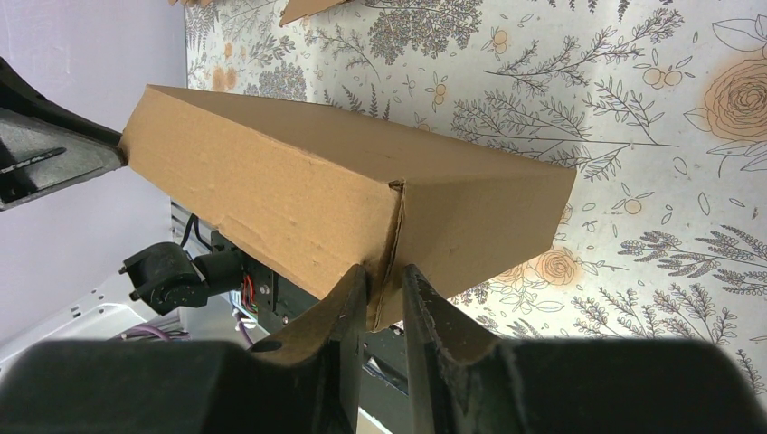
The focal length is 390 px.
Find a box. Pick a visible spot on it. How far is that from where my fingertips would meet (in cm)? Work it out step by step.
Where the fingertips would meet: pixel (385, 269), depth ≈ 14.9 cm
Box: pixel (334, 189), depth ≈ 14.9 cm
Forward = object depth - fingertip depth = 14.9 - 14.9 = 0.0 cm
Right of the fingertips ≈ -1.9 cm
Down from the fingertips ≈ -3.1 cm
Total distance = sqrt(forward^2 + right^2 + down^2) = sqrt(0.0^2 + (-1.9)^2 + (-3.1)^2) = 3.6 cm
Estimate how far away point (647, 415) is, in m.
0.03
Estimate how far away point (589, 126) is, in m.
0.25
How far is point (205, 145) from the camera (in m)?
0.21
